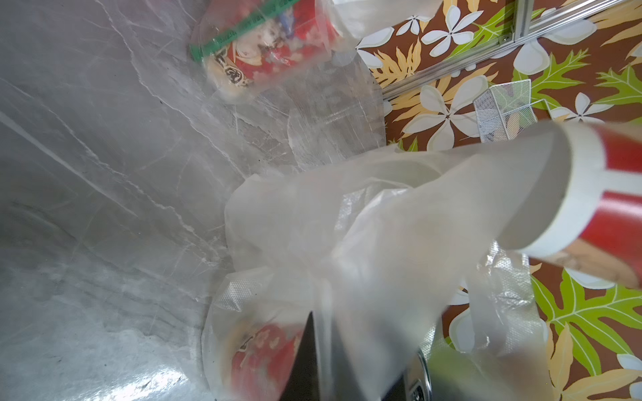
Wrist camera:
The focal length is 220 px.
the point at (132, 18) depth value: 204 mm.
distance from camera to the point at (354, 81): 608 mm.
d(the point at (297, 159), the point at (347, 355)): 316 mm.
measured depth of the point at (463, 100): 698 mm.
the point at (347, 355) observed depth: 72 mm.
